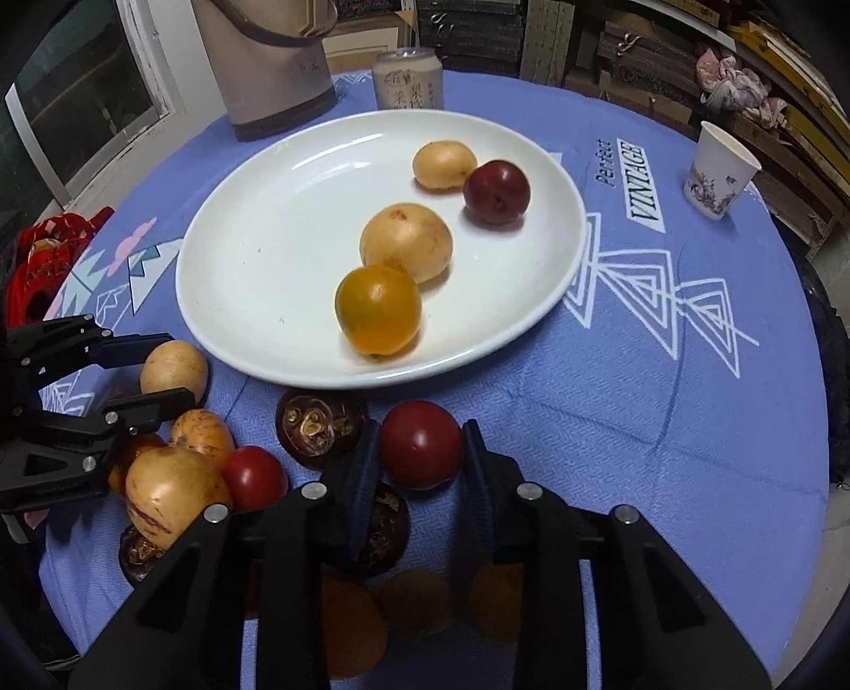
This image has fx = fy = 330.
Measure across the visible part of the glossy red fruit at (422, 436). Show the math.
Actual size: about 3.3 cm
Endpoints: (422, 400), (422, 490)
Size in the image = 490 - 400 = 90 px
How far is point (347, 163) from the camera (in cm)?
23.6
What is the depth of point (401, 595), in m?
0.09
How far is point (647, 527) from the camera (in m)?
0.05
